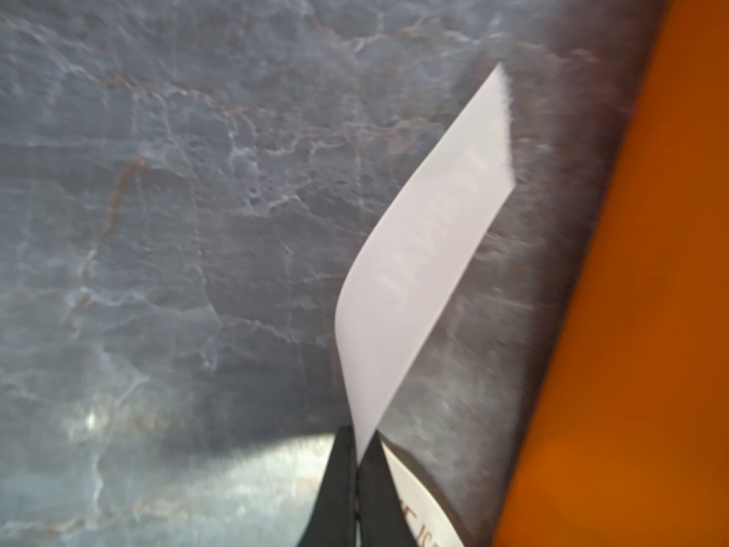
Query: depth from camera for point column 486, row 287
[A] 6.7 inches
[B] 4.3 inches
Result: [B]
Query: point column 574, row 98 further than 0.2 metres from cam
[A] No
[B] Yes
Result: [A]
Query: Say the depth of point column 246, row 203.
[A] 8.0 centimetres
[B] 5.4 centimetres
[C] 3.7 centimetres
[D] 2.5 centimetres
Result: [A]
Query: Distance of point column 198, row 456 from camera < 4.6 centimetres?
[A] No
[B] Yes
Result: [A]
